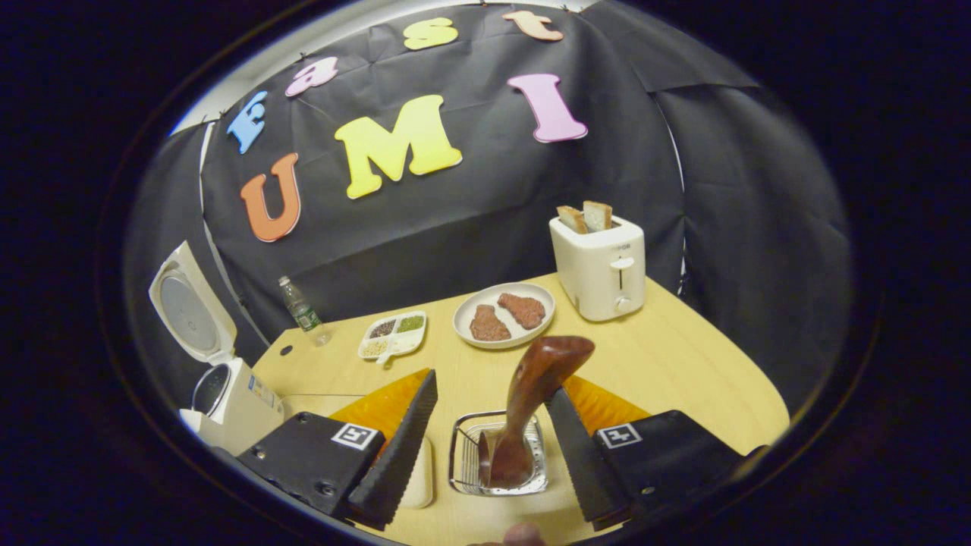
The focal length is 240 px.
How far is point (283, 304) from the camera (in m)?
0.672
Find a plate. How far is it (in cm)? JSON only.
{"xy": [520, 289], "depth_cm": 53.2}
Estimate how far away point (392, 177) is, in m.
0.592
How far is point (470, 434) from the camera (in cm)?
23.8
